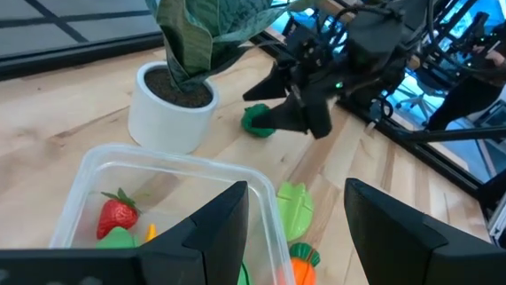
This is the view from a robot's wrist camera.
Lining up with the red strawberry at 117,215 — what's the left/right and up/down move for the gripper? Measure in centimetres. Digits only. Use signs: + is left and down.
+13.7, +8.4
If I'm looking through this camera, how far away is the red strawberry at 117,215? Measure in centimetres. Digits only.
23.9
